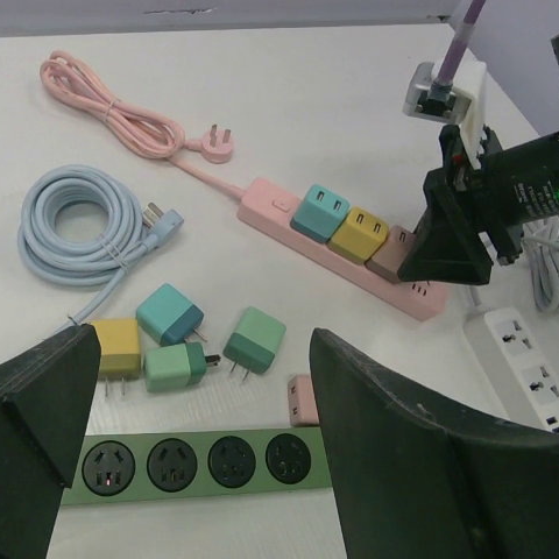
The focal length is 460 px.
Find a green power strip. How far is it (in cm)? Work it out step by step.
Pixel: (184, 462)
Edge pixels: (193, 433), (196, 497)
Apparent span = √((196 - 193)² + (497 - 433)²) = 64 px
Physical span ≈ 4.4 cm
Distance from the camera = focal length × physical span / apparent span = 460 × 4.4 / 64 = 31.6 cm
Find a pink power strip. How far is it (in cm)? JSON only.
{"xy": [267, 209], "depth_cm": 45.6}
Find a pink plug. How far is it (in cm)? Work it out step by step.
Pixel: (216, 150)
Edge pixels: (200, 140), (232, 149)
Apparent span = √((232 - 200)² + (149 - 140)²) = 33 px
Physical span ≈ 3.6 cm
Distance from the camera = focal length × physical span / apparent span = 460 × 3.6 / 33 = 50.2 cm
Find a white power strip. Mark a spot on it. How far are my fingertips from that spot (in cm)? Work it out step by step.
Where the fingertips would meet: at (203, 333), depth ≈ 15.0 cm
White power strip: at (529, 387), depth ≈ 42.5 cm
Ahead = object depth - fingertip depth = 42.5 - 15.0 = 27.5 cm
Right of the fingertips ≈ 29.9 cm
Down from the fingertips ≈ 8.1 cm
Distance = √(ahead² + right² + down²) = √(27.5² + 29.9² + 8.1²) = 41.4 cm
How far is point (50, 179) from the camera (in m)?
0.387
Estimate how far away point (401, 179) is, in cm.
56.1
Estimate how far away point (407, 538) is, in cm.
7.3
